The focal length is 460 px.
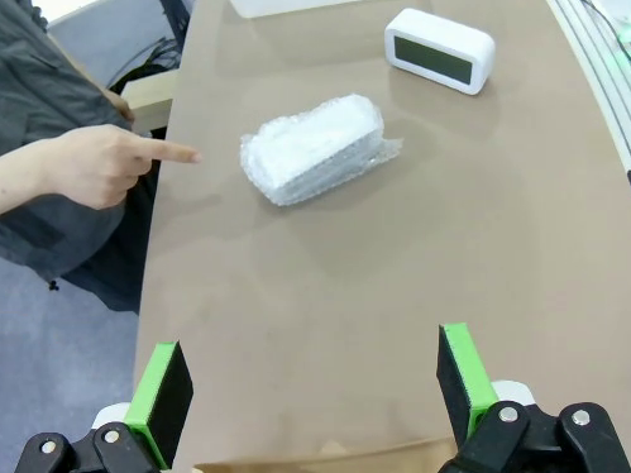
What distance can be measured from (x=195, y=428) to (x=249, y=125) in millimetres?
385

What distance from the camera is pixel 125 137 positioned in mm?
425

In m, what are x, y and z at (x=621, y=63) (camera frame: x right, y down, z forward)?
(0.570, -0.312, 0.676)

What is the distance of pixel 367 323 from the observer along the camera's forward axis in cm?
46.4

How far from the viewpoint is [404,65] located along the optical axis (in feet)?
1.88

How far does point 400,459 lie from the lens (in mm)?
403

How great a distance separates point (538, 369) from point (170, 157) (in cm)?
43.0

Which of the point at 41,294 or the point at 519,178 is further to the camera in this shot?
the point at 41,294

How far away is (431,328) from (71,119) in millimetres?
592

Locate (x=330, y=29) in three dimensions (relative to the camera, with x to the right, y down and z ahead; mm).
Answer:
(24, -311, 646)

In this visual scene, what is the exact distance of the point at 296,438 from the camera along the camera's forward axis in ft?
1.41

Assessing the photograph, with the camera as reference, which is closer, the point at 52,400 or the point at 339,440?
the point at 339,440

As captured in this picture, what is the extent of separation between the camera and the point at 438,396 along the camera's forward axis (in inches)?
16.55

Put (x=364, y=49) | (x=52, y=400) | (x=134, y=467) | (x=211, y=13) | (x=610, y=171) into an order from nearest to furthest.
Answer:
1. (x=134, y=467)
2. (x=610, y=171)
3. (x=364, y=49)
4. (x=211, y=13)
5. (x=52, y=400)

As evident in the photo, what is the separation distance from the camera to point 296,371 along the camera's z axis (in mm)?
458

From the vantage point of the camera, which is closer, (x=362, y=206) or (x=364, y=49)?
(x=362, y=206)

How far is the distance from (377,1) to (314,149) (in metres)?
0.35

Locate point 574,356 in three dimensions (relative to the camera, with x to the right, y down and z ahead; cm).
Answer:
(26.1, 12.3, 40.4)

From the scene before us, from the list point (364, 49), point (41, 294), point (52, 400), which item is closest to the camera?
point (364, 49)

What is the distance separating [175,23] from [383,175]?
1.64 m

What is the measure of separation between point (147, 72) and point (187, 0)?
807 millimetres

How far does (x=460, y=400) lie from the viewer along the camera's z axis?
11.4cm

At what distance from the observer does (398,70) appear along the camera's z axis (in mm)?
589
